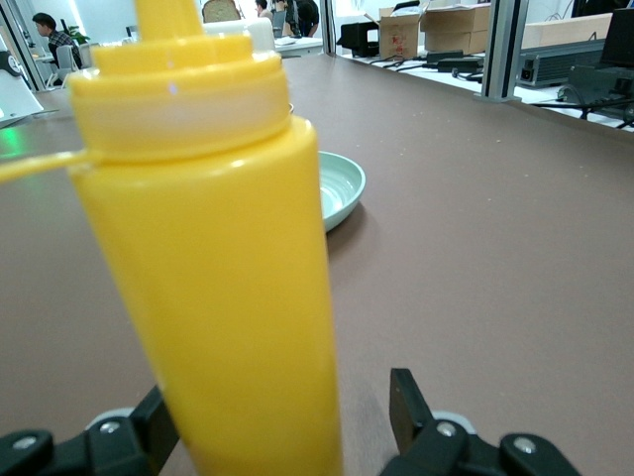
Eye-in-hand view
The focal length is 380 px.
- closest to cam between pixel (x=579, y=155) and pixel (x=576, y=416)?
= pixel (x=576, y=416)
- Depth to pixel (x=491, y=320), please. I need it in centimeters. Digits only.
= 21.2
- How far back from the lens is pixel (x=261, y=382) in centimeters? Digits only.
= 7.9
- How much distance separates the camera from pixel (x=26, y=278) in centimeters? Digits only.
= 29.8
